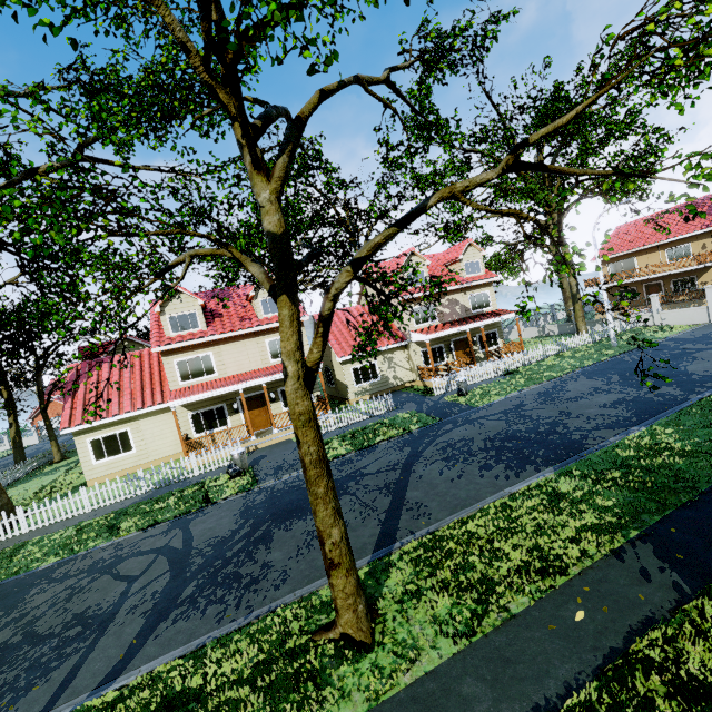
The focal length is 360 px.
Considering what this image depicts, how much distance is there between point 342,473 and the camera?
1297cm

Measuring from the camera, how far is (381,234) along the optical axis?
201 inches

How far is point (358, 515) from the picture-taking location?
31.8ft

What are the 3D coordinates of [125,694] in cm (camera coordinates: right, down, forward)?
(-372, 546, 574)

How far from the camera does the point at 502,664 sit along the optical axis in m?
4.71

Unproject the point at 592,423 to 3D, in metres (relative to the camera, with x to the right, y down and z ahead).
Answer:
(8.07, 2.30, 12.16)

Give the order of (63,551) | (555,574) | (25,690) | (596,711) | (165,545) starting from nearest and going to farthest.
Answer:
(596,711) < (555,574) < (25,690) < (165,545) < (63,551)

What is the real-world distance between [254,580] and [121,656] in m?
2.54

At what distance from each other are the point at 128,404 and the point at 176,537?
36.0 feet

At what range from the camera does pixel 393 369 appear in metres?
25.1

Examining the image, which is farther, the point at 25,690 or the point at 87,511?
the point at 87,511

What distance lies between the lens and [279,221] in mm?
5211

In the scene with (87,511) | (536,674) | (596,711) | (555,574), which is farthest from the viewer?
(87,511)

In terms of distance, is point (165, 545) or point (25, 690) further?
point (165, 545)

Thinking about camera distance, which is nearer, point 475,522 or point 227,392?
point 475,522

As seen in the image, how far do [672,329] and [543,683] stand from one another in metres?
29.0

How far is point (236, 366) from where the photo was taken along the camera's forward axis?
2047 cm

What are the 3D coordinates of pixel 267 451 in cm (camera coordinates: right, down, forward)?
(-443, 476, 1781)

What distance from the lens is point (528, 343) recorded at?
110 ft

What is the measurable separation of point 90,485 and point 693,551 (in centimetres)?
2350

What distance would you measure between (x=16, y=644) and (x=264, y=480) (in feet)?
24.8

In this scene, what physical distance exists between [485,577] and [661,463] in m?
5.60

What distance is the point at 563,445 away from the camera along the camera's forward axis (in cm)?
1100
